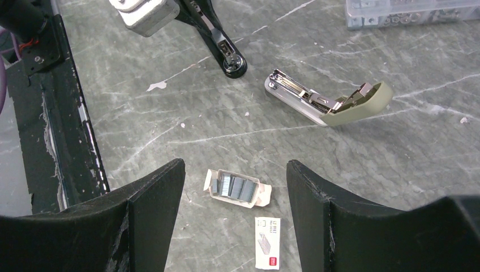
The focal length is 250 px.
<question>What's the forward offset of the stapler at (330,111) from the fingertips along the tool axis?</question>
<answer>4.9 in</answer>
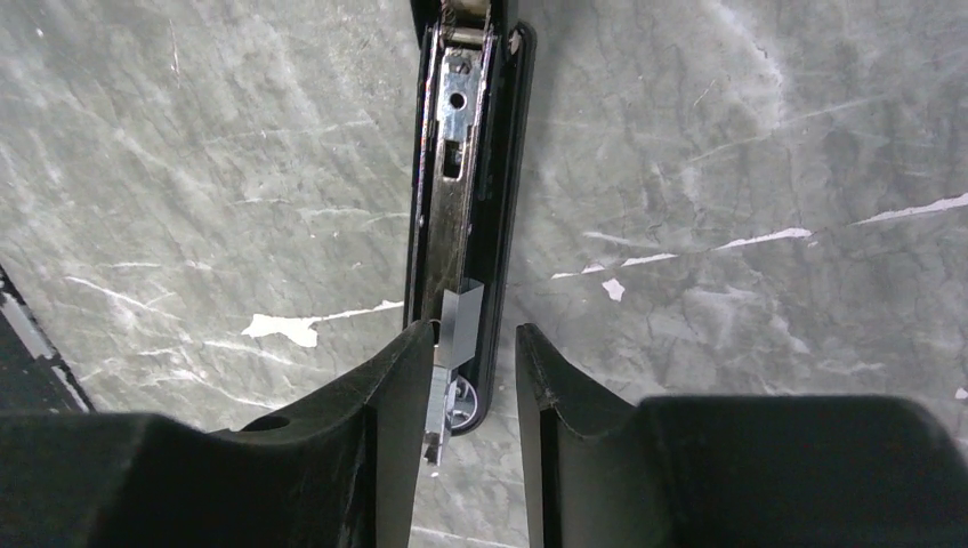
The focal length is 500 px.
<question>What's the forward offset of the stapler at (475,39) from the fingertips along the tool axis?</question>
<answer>1.7 in</answer>
